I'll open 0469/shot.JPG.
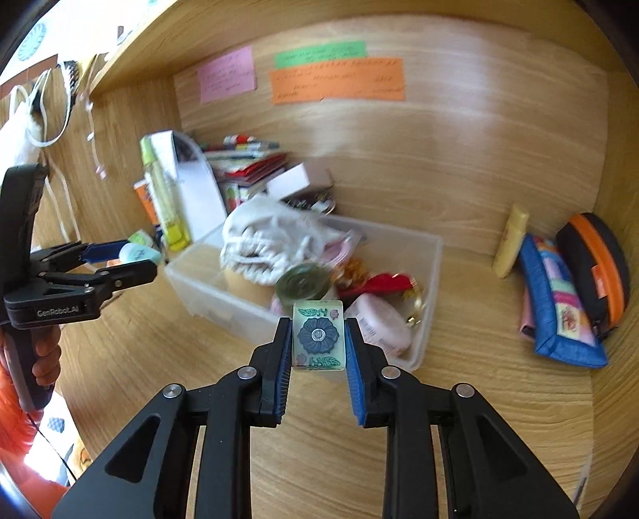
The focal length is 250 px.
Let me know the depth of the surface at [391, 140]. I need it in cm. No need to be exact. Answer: 30 cm
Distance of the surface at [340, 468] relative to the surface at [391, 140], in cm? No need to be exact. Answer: 37 cm
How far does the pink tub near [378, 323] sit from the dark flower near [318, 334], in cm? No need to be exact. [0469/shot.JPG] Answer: 8 cm
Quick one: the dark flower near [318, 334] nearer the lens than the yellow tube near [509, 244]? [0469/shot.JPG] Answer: yes
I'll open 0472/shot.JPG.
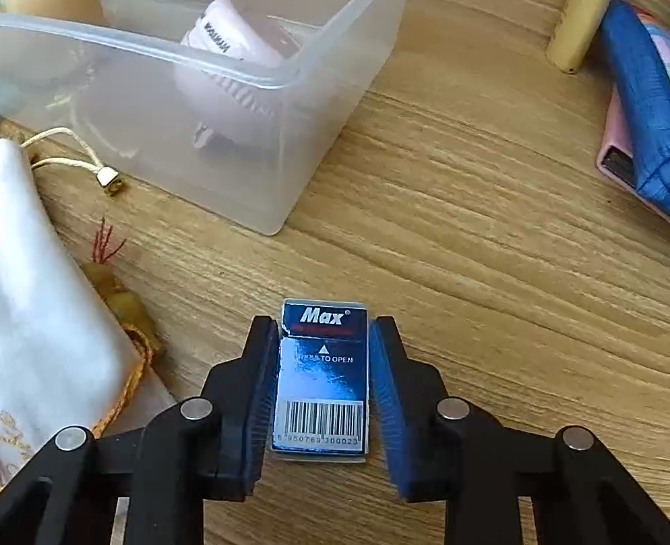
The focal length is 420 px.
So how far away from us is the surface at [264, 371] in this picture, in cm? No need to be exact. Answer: 10 cm
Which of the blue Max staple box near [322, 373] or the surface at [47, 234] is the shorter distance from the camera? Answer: the surface at [47, 234]
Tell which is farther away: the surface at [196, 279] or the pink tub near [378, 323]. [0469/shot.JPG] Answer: the surface at [196, 279]
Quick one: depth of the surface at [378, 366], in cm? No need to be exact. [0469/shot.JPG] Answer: 8 cm
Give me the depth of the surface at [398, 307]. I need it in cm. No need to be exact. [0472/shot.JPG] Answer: 14 cm
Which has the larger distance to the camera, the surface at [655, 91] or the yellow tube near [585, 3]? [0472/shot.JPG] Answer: the yellow tube near [585, 3]
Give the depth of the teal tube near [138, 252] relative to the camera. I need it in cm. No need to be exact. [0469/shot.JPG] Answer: 19 cm
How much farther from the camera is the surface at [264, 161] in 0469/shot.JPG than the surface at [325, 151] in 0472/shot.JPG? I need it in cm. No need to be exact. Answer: 17 cm
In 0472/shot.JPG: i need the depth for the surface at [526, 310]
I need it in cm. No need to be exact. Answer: 15 cm
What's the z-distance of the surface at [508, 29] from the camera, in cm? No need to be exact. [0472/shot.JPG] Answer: 26 cm
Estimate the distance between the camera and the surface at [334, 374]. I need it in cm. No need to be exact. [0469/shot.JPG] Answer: 20 cm
